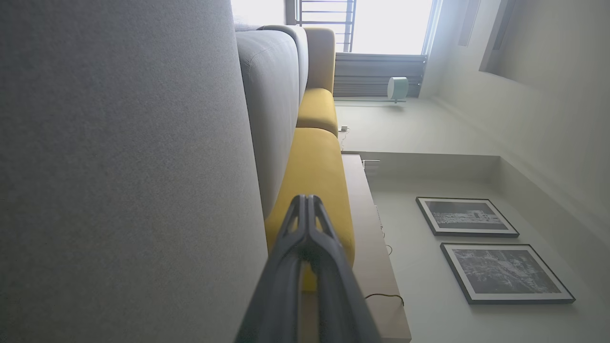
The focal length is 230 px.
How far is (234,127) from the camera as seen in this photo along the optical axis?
13.84 inches

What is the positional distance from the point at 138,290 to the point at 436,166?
2.052 meters

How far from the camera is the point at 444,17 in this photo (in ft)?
8.433

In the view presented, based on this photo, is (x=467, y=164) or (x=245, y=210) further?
(x=467, y=164)

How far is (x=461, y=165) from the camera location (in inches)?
72.38

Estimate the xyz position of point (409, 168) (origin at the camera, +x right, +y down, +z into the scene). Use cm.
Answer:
(84.6, 4.1, 186.7)

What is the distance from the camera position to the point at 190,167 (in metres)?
0.235

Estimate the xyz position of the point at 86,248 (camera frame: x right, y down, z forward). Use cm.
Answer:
(-13.1, 5.2, 13.5)

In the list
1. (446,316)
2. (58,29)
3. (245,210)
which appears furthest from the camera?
(446,316)

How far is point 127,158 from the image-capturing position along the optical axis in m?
0.161

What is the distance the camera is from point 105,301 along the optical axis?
14.9 cm

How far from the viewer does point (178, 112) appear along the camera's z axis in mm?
216

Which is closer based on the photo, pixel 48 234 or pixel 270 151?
pixel 48 234

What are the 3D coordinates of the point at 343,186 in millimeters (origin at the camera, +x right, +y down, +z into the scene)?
(184, 108, 1086)

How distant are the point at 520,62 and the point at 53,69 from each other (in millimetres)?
2736

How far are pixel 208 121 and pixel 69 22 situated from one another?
0.156 m

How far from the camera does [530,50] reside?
5.816 ft

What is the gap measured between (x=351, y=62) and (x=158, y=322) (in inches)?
121.35

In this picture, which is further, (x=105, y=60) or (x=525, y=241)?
(x=525, y=241)

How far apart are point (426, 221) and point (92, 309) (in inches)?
67.07

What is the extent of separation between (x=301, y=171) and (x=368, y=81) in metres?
2.302

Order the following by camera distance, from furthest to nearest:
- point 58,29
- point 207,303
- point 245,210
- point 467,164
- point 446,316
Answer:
point 467,164 > point 446,316 > point 245,210 > point 207,303 > point 58,29

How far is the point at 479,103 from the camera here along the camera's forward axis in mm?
2260
